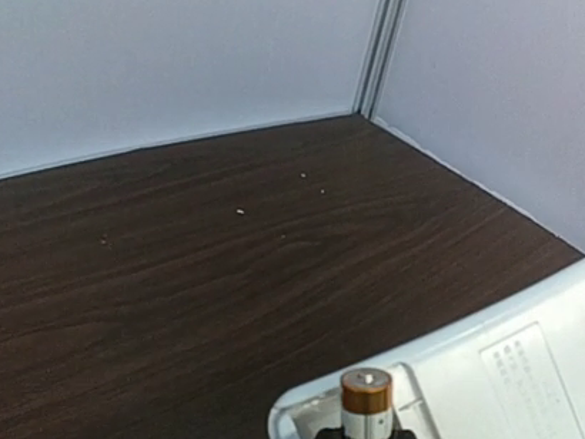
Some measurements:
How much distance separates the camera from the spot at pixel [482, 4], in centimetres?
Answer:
About 60.8 centimetres.
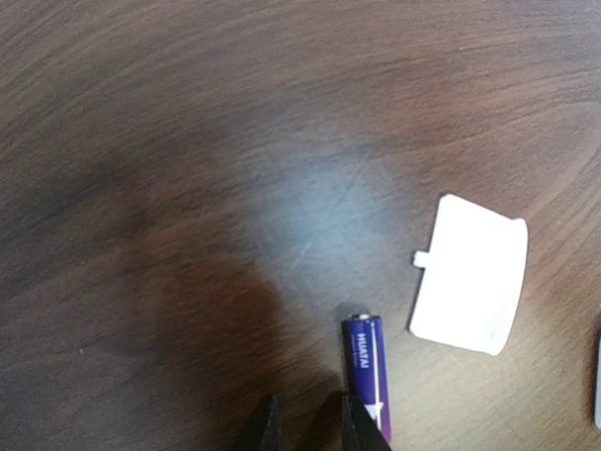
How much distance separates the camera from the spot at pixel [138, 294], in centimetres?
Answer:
About 9.6 centimetres.
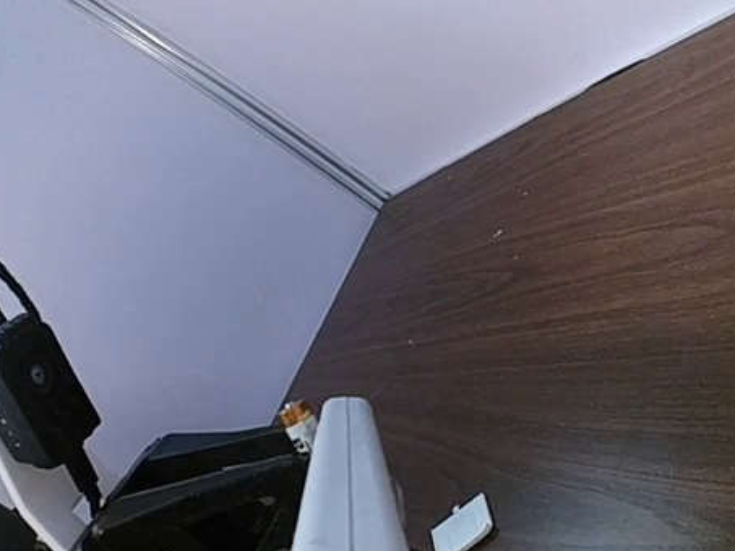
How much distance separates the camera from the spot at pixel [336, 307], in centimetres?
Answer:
About 81.5 centimetres.
